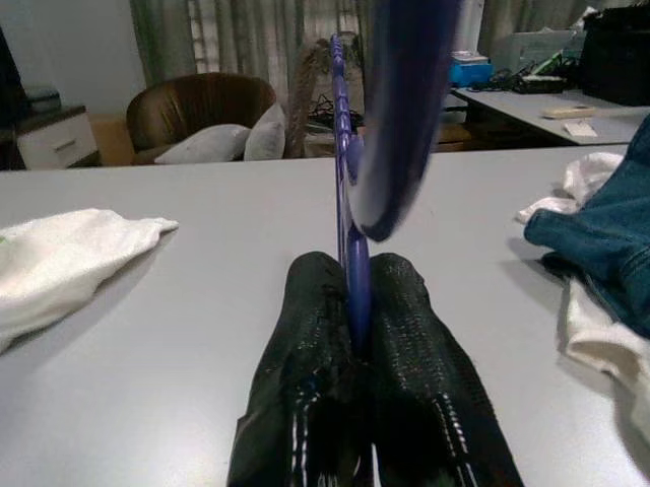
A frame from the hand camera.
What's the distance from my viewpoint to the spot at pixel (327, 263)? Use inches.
Approximately 3.4 in.
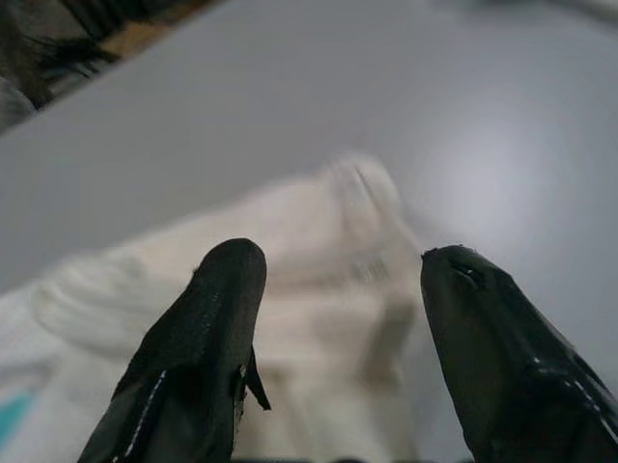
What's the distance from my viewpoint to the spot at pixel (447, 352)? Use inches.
Approximately 3.3 in.
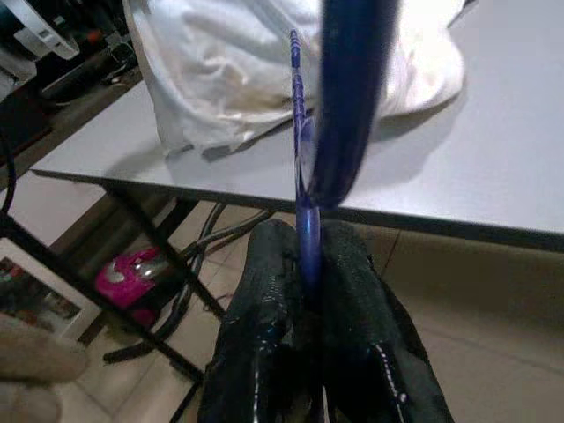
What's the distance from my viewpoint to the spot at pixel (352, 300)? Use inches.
Approximately 2.5 in.
